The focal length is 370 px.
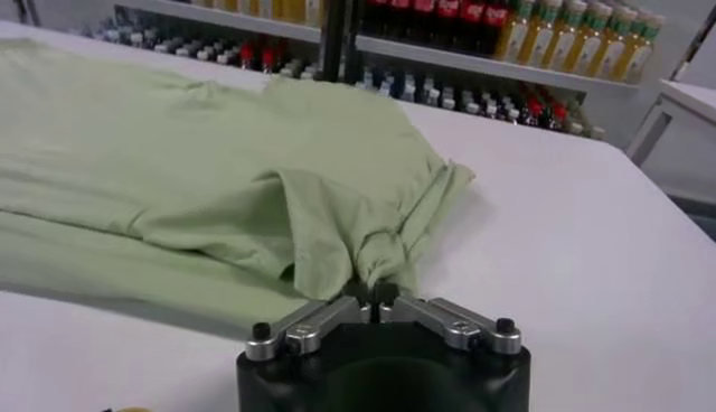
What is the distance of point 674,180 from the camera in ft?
6.560

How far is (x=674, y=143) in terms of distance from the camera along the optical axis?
1867 millimetres

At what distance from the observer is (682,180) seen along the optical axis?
199.5 cm

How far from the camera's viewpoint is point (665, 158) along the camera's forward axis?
1.921 metres
